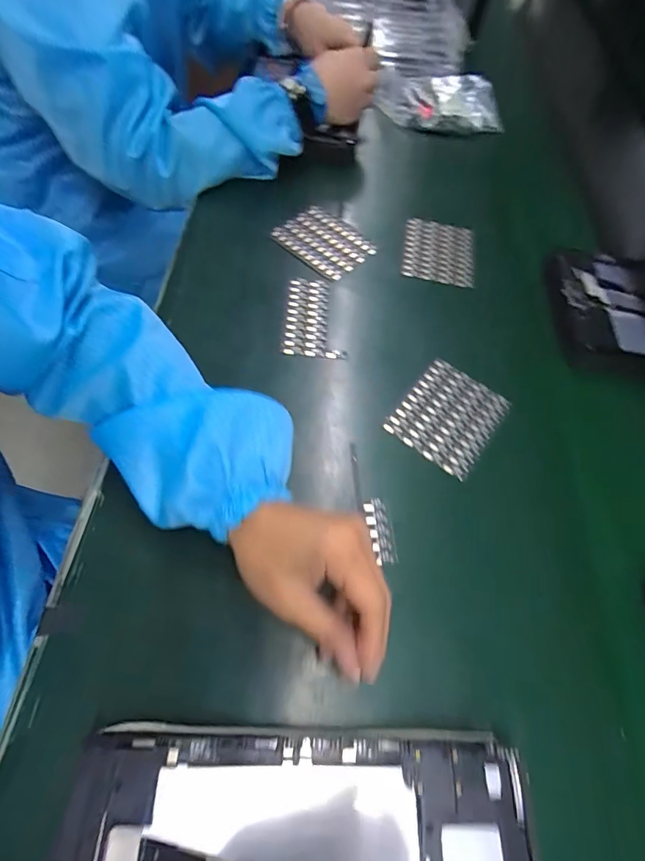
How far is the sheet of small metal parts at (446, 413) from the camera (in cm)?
37.0
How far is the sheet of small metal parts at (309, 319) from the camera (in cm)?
41.5
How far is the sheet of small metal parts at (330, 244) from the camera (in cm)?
47.6
